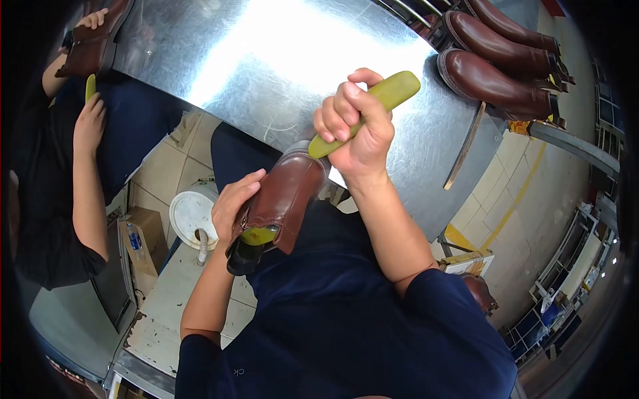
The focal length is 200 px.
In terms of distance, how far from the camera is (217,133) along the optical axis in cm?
39.4

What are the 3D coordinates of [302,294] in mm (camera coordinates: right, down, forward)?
(-32, 145, 310)

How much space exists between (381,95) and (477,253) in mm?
753

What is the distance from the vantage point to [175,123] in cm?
39.5

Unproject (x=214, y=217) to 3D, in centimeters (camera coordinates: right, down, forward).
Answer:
(-15.2, 1.7, 25.9)

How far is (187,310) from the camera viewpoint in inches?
11.52

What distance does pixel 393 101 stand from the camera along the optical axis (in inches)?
7.57

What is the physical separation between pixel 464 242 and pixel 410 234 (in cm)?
158.6

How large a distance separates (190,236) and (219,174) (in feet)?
2.003

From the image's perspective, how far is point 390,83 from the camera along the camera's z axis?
0.601ft

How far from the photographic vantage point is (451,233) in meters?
1.409

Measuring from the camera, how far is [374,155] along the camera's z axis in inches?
8.36

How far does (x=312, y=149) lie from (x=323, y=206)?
0.790ft

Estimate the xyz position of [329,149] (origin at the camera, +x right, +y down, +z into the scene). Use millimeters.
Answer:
(8, -68, 242)

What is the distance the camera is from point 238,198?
0.233 metres

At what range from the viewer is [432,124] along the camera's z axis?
0.953 feet

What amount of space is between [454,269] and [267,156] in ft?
2.228

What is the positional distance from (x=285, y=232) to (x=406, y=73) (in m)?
0.209
